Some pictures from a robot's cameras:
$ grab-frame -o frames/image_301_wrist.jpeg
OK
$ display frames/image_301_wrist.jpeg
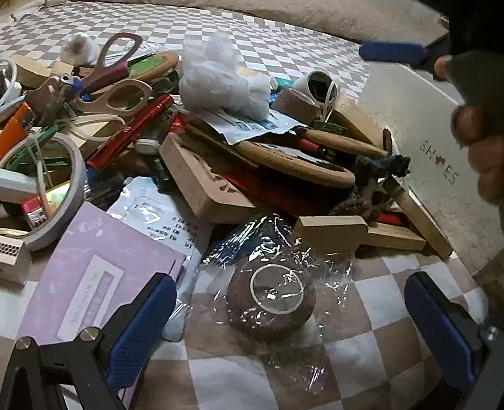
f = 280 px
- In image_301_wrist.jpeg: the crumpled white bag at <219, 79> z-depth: 16.7 cm.
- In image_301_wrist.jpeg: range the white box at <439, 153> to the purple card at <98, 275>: 31.4 cm.
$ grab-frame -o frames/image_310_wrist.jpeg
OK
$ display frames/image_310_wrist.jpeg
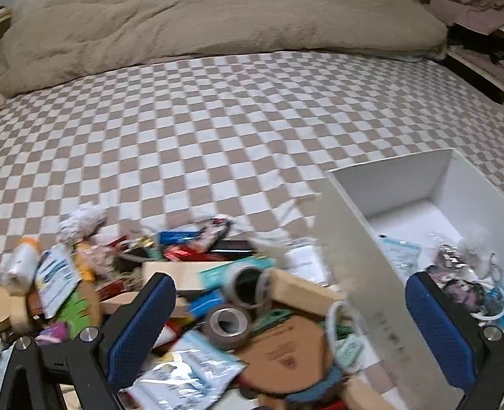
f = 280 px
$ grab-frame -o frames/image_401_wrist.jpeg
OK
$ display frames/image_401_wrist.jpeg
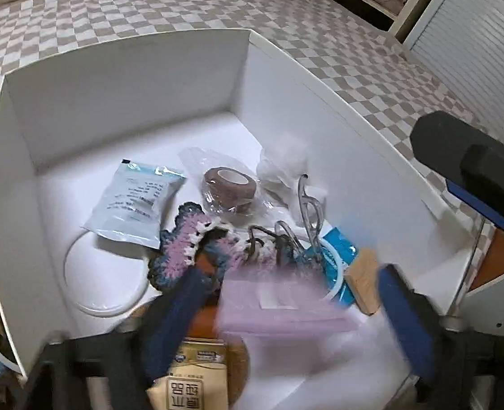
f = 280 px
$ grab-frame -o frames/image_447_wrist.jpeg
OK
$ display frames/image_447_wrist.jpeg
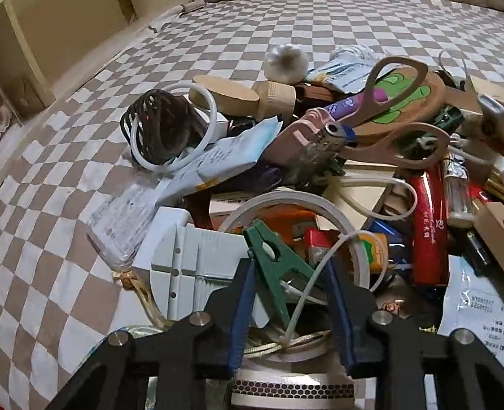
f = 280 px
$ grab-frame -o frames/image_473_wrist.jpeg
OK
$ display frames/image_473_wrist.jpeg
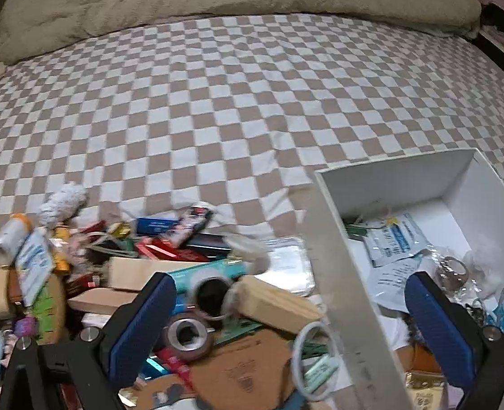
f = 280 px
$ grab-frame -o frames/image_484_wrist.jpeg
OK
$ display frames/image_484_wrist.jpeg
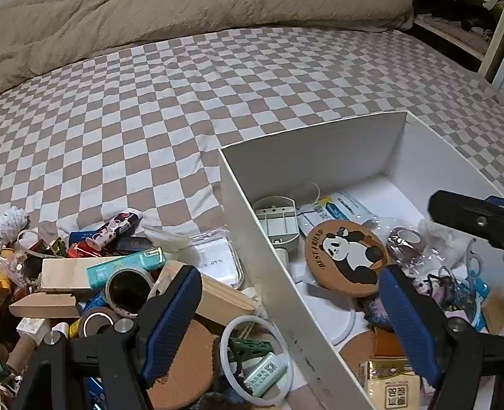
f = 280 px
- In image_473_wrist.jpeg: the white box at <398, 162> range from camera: 26.5 cm.
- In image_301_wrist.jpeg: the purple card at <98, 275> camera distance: 12.1 cm.
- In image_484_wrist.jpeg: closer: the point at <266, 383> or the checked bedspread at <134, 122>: The point at <266, 383>.
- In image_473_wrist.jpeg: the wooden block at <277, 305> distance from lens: 24.2 cm.
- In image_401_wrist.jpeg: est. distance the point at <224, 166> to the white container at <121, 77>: 13.4 cm.
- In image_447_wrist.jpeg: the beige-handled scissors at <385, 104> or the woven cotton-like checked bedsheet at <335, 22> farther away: The woven cotton-like checked bedsheet.
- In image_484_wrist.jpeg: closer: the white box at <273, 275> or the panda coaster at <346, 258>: The white box.
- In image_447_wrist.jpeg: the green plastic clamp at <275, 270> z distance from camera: 11.4 cm.
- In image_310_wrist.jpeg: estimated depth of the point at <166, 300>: 10.5 cm.
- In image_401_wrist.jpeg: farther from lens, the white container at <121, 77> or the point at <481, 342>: The white container at <121, 77>.
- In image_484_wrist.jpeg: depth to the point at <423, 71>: 70.0 cm.
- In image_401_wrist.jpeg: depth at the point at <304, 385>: 18.0 cm.
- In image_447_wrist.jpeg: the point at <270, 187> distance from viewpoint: 16.9 cm.
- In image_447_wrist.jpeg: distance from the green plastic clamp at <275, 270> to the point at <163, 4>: 107.7 cm.
